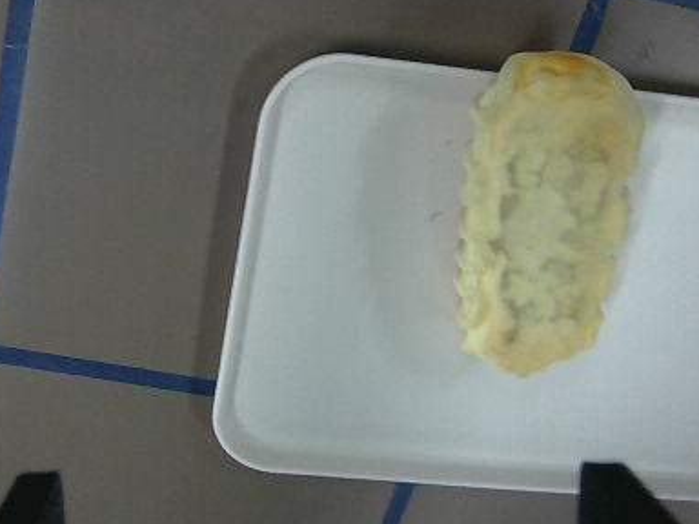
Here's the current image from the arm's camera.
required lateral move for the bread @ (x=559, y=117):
Right
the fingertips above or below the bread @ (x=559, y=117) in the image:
Below
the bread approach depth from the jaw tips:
173 mm
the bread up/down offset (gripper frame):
Up by 63 mm
